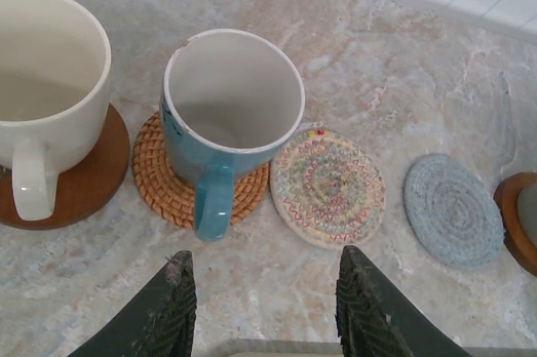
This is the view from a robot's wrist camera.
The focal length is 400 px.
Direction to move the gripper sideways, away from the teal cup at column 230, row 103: right.
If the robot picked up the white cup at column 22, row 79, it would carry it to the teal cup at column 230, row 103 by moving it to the right in the frame.
